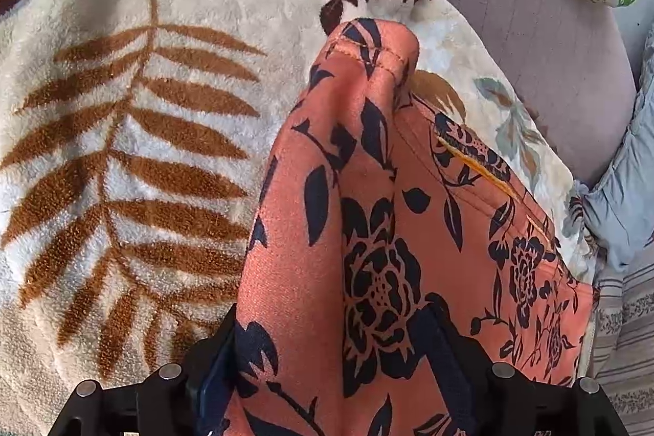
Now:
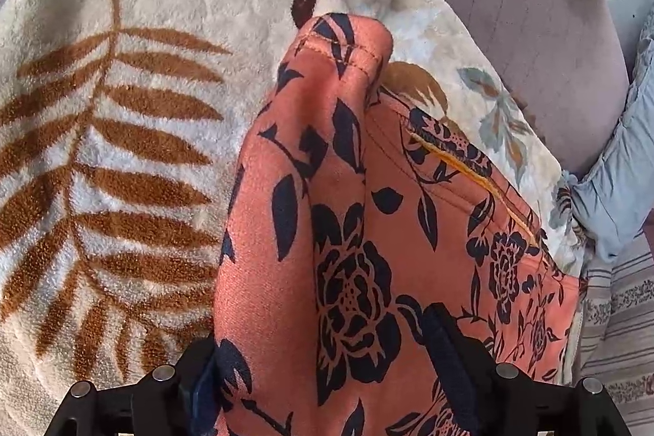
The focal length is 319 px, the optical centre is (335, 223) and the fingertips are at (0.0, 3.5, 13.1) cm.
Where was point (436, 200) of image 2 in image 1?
[461, 203]
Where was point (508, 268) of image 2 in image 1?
[527, 272]
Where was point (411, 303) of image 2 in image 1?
[439, 301]
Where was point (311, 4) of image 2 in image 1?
[338, 13]
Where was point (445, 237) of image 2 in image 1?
[469, 239]
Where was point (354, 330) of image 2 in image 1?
[385, 324]
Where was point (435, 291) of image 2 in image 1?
[460, 291]
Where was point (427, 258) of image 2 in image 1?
[453, 259]
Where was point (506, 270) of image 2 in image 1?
[525, 274]
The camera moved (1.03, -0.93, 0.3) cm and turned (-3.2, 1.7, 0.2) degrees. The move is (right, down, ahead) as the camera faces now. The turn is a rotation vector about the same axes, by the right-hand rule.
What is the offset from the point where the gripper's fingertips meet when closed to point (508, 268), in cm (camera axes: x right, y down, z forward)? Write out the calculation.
Match in image 1: (527, 272)
Lens distortion: too large to triangulate
Depth ≈ 21.5 cm
Right of the camera ≈ 13.2 cm
Down from the camera ≈ 3.4 cm
From the fingertips = (right, down, depth) - fingertips = (13.2, 3.4, 21.5) - (0.0, 3.5, 13.1) = (13.2, -0.1, 8.4) cm
Between the fingers? no
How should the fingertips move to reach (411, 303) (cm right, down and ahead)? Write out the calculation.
Match in image 1: (439, 301)
Lens distortion: small
Corrected for the turn = (439, 301) rotated by (3.2, -1.7, -0.2) degrees = (428, 281)
Shift in y = 281 - 303 = -22 px
Pixels from centre = 281 - 223 = 58 px
Depth = (focal length * move down - pixels from centre * move ahead) / shift = (319 * (-0.93) - 58 * 0.3) / (-22) = (-296.67 - 17.4) / (-22) = -314.07 / (-22) = 14.3 cm
Right of the camera ≈ 3.6 cm
Down from the camera ≈ 3.8 cm
From the fingertips = (right, down, depth) - fingertips = (3.6, 3.8, 14.3) - (0.0, 3.5, 13.1) = (3.6, 0.3, 1.2) cm
Between the fingers? maybe
